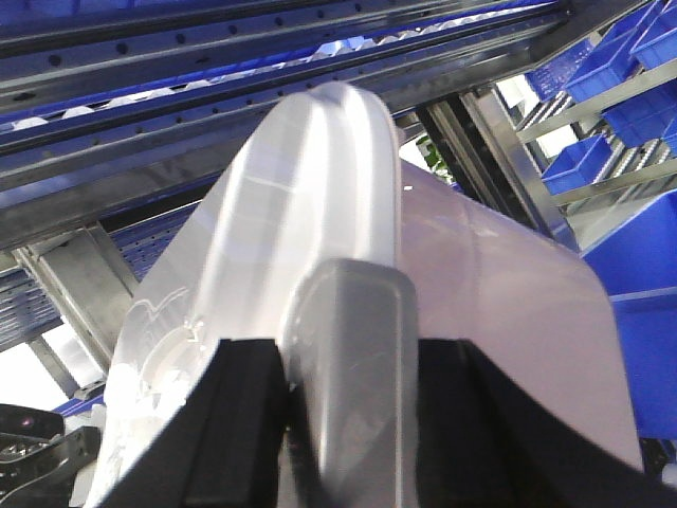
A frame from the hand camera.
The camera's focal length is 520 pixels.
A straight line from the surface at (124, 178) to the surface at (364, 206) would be 16 inches long.
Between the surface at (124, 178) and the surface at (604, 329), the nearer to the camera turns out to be the surface at (604, 329).
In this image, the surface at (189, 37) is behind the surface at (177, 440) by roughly 12 inches.
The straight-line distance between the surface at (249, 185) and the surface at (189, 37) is 11 inches.
